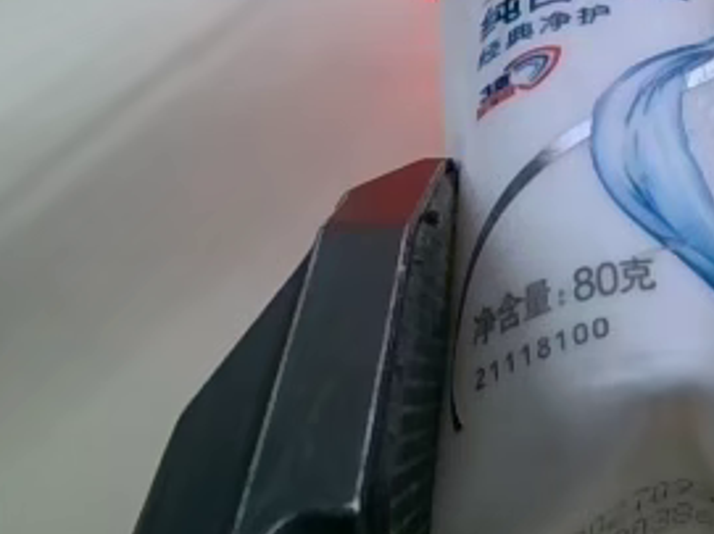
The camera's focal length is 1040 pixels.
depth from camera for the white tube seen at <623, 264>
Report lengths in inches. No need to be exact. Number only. 3
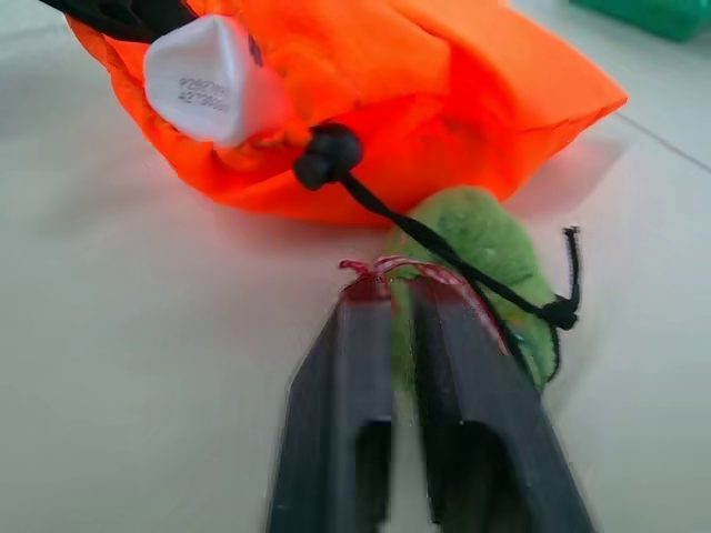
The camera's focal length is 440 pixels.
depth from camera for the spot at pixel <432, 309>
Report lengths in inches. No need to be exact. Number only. 3
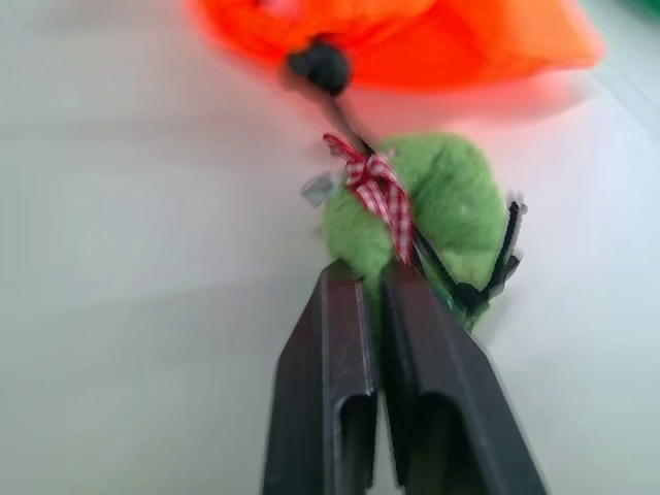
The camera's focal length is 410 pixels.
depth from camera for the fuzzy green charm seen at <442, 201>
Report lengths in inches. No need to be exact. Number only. 4
